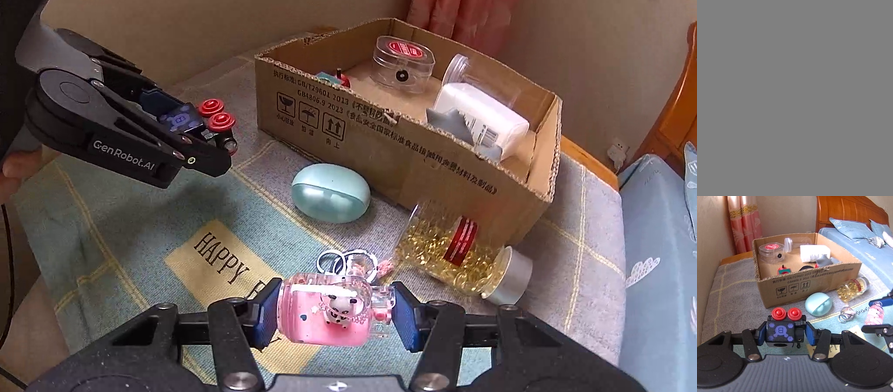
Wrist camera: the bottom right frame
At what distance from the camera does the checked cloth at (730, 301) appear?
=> About 240mm
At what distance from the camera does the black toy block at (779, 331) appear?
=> About 125mm
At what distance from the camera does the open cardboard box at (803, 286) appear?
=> About 224mm
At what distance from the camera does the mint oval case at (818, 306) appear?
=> About 219mm
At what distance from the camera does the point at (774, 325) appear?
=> About 129mm
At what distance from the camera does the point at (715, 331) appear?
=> About 185mm
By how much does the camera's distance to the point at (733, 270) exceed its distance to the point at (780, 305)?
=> About 88mm
